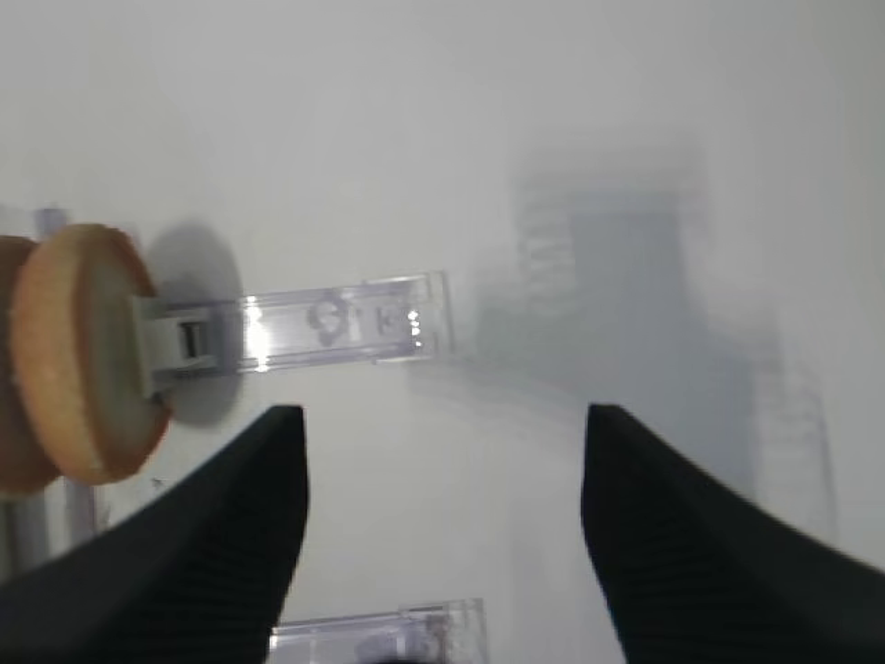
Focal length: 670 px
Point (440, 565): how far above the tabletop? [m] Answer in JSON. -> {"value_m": 0.000}
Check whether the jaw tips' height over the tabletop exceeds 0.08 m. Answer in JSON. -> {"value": true}
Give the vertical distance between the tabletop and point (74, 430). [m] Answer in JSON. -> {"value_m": 0.090}
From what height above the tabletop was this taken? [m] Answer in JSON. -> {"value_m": 0.303}
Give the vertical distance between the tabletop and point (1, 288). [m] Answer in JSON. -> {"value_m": 0.073}
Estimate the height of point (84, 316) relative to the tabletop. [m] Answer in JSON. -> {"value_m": 0.087}
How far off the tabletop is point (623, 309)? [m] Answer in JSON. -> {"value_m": 0.000}
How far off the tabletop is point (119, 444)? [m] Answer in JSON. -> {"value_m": 0.067}
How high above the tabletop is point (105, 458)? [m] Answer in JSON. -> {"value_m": 0.078}
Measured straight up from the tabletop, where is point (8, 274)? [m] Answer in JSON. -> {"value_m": 0.070}
